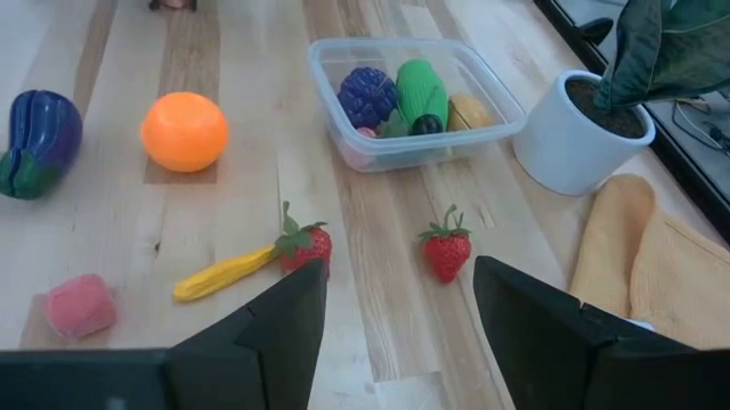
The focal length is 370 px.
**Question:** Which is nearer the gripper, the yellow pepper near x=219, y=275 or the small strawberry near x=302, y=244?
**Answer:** The closer one is the small strawberry.

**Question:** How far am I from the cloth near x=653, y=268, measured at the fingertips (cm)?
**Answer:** Looks like 30.0 centimetres.

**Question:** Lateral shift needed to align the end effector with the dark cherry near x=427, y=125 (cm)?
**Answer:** Approximately 3.6 centimetres right.

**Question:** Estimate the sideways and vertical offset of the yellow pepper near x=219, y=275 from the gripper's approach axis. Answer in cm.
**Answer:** Move 9.8 centimetres left and 5.9 centimetres down.

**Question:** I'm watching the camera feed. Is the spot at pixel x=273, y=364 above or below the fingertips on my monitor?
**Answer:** In the image, the spot at pixel x=273, y=364 is below the fingertips.

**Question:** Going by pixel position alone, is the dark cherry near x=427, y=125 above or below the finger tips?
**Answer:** The dark cherry near x=427, y=125 appears above the finger tips in the 2D image.

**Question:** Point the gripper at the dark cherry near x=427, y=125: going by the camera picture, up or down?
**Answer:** Should be up.

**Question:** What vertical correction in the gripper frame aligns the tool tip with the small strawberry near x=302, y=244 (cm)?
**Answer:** It's 4.3 centimetres down in the gripper's frame.

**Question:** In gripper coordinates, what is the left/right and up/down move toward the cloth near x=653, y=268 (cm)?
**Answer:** Move 22.6 centimetres right and 9.9 centimetres down.

